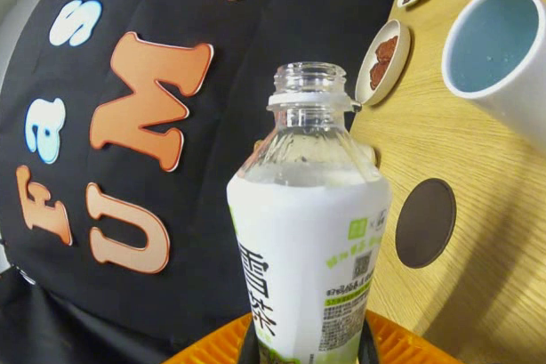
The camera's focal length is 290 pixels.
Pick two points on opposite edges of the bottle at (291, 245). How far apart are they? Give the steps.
Real size ≈ 4.9 cm
Edge pixels: (241, 254), (384, 229)
Size in pixels = sqrt((384 - 241)^2 + (254 - 229)^2) = 145 px
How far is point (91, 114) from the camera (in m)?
0.611
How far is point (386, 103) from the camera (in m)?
0.476
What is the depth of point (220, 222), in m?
0.717
